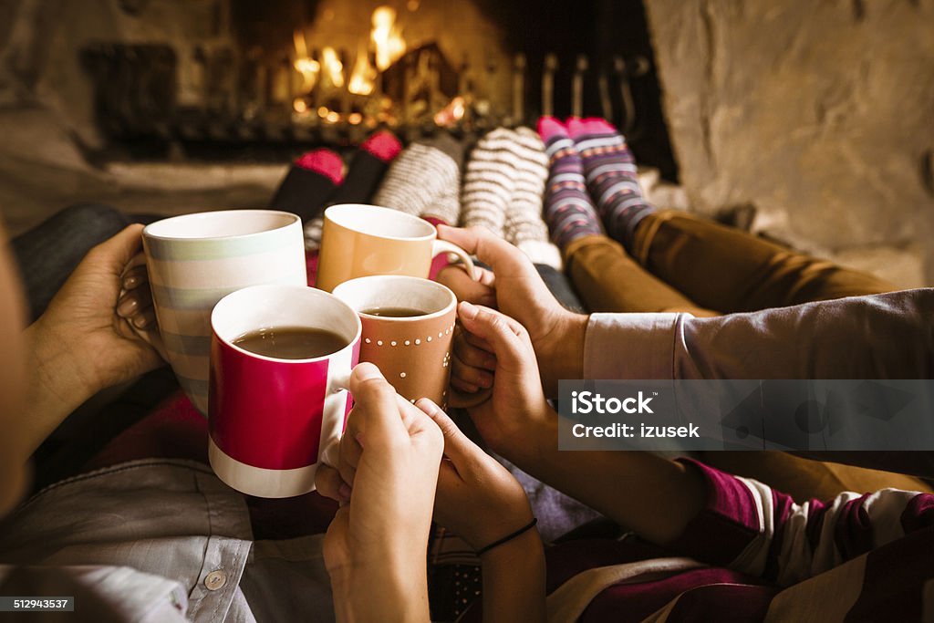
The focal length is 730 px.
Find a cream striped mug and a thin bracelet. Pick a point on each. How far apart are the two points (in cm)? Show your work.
Cream striped mug: pixel (214, 275), depth ~ 42.9 cm
Thin bracelet: pixel (508, 537), depth ~ 47.1 cm
Gap in the image plane ~ 24.0 cm
Depth gap = 47.1 - 42.9 = 4.2 cm
Total distance = sqrt(gap in the image plane**2 + depth gap**2) = sqrt(24.0**2 + 4.2**2) = 24.4 cm
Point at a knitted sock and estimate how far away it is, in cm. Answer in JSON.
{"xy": [530, 200], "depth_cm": 119.8}
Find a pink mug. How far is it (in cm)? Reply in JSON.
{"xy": [277, 389], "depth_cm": 39.1}
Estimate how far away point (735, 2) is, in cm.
161.8
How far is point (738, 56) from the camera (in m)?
1.659
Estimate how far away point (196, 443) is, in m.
0.569
